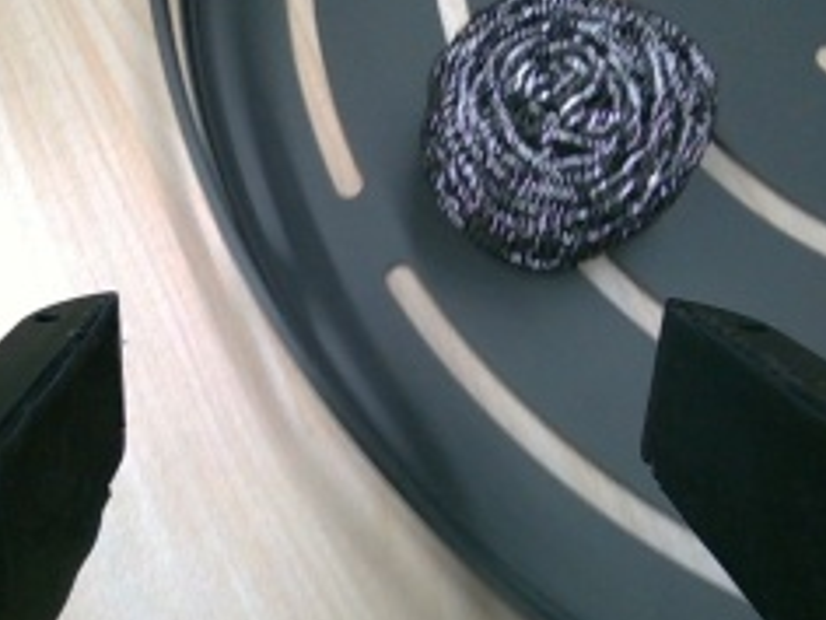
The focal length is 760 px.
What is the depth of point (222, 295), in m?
0.193
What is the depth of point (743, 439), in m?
0.078
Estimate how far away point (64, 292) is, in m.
0.197
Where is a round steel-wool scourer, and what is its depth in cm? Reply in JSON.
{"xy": [572, 82], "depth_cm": 15.4}
